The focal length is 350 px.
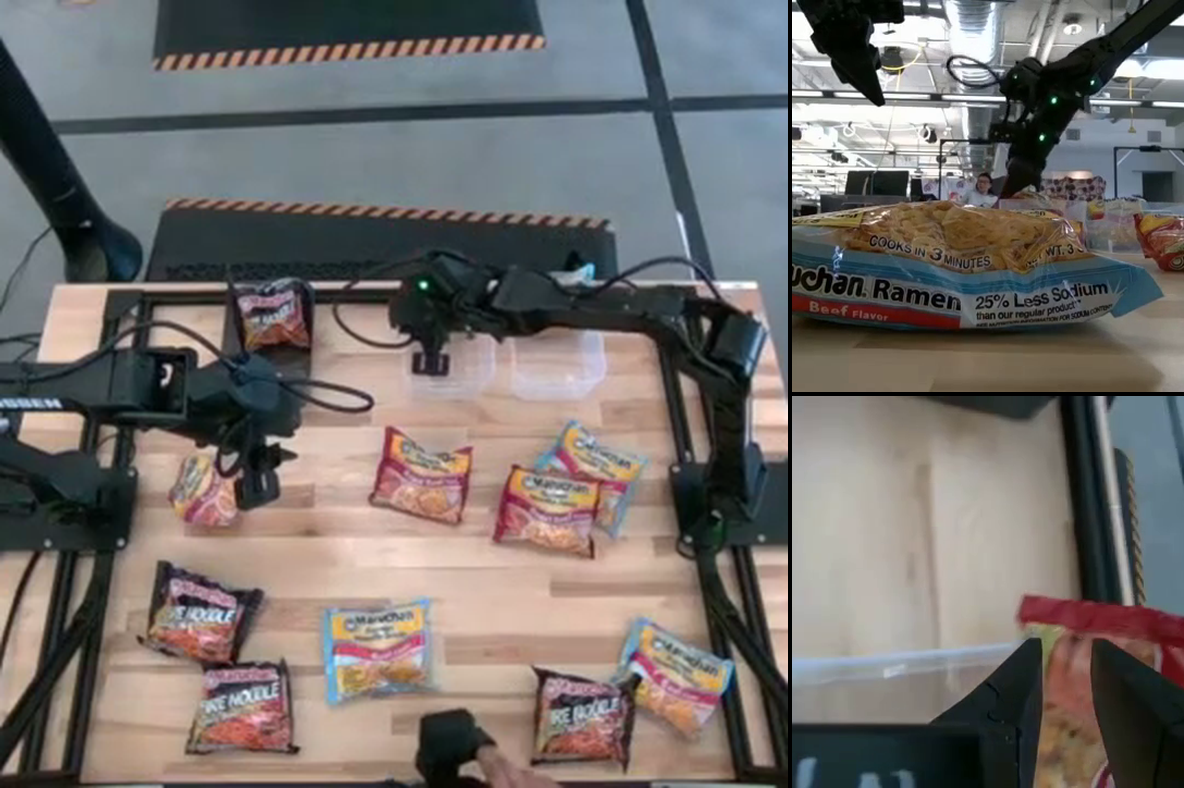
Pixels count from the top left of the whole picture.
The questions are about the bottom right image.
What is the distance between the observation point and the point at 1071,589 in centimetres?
20.9

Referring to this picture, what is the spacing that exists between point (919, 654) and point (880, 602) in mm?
30

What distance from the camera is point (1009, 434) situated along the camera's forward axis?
0.705 ft

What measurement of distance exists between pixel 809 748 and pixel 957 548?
15.6 centimetres

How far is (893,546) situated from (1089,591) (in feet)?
0.365

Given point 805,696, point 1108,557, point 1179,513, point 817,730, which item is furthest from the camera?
point 1179,513

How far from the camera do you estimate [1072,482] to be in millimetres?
225

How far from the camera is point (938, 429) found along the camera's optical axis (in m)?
0.198

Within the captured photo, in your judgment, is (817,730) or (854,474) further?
(854,474)

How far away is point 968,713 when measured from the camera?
0.202ft

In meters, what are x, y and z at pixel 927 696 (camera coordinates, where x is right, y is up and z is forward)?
(-0.027, -0.049, 0.169)

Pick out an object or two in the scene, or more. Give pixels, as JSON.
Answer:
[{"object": "clear bin wall", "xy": [823, 676]}]

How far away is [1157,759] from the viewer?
59 millimetres

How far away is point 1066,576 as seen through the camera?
21.0cm

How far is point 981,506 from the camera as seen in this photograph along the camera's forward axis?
0.652 feet

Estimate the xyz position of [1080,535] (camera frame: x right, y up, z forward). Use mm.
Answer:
(58, 35, 216)

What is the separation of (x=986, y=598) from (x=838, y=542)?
2.92 inches

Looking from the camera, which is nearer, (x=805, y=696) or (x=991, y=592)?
(x=805, y=696)
